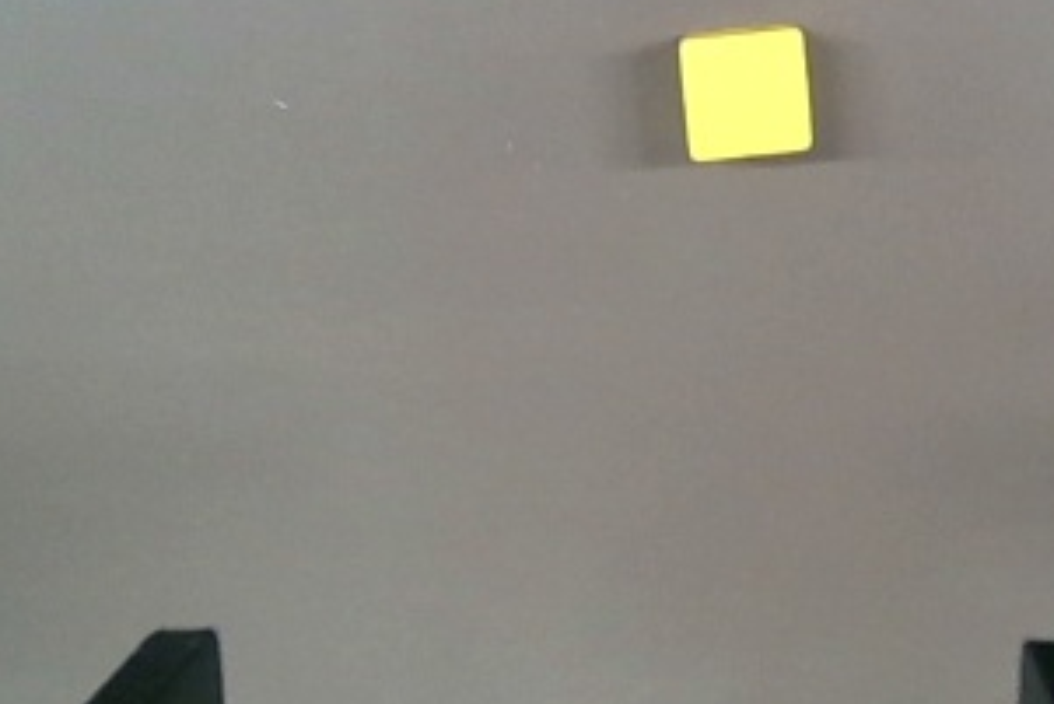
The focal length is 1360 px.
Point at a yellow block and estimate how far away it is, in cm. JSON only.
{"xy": [751, 106], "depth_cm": 54.2}
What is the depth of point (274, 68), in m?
0.588
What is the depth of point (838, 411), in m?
0.617
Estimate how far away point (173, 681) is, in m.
0.137
